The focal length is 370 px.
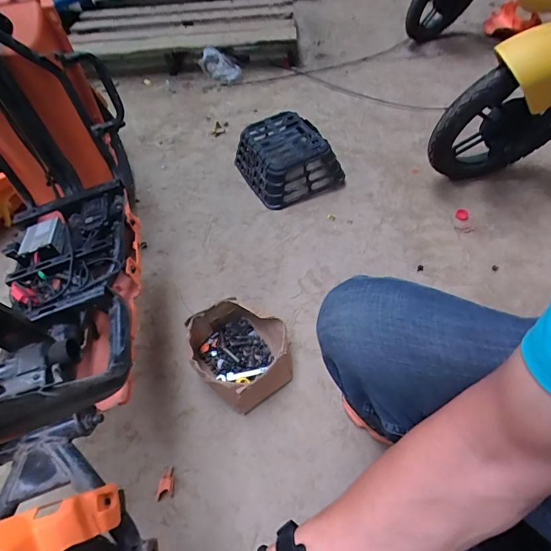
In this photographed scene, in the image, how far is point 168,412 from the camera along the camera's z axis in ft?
2.38

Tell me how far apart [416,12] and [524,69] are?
3.113ft

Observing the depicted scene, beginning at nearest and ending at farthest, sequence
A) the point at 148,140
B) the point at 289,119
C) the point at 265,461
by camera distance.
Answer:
1. the point at 265,461
2. the point at 289,119
3. the point at 148,140

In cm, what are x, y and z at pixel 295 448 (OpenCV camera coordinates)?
(3.5, 31.2, 67.6)

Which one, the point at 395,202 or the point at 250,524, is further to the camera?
the point at 395,202

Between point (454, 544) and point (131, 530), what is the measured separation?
331mm

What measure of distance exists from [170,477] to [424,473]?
19.89 inches

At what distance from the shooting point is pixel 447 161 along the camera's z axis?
3.390 ft

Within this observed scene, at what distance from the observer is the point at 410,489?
0.30 meters

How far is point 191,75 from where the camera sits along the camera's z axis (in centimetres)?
164.5

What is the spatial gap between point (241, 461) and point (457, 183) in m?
0.95

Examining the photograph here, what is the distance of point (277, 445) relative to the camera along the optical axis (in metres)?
0.68

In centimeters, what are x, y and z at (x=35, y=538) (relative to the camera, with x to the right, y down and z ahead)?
(-22.5, 24.6, 35.0)

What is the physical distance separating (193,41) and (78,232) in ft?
5.50

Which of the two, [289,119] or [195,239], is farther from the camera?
[289,119]

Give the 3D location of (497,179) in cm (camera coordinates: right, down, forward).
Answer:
(66.1, -28.5, 111.5)

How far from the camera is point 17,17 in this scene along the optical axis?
0.70 metres

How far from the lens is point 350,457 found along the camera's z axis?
2.187 feet

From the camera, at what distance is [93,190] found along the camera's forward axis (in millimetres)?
773

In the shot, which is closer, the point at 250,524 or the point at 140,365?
the point at 250,524

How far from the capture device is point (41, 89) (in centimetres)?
74.6

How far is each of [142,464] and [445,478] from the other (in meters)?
0.56

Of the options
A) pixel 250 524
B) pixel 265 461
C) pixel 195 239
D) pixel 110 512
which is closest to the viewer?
pixel 110 512
